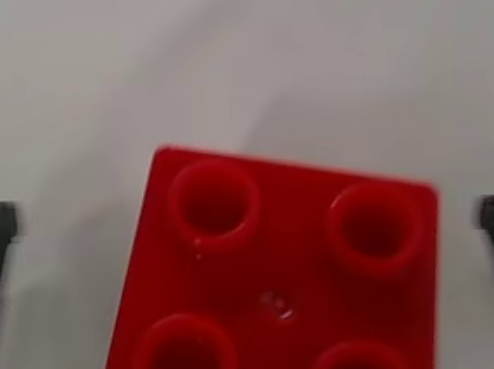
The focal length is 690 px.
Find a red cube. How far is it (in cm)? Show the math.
Location: (272, 352)
Edges: (123, 292), (434, 342)
Size in pixels = √((434 - 123)² + (342 - 292)²) = 315 px
True size ≈ 4.0 cm
Depth = focal length × true size / size in pixels = 690 × 4.0 / 315 = 8.8 cm
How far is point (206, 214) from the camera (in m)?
0.093
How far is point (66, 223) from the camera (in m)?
0.118
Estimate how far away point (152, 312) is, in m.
0.087
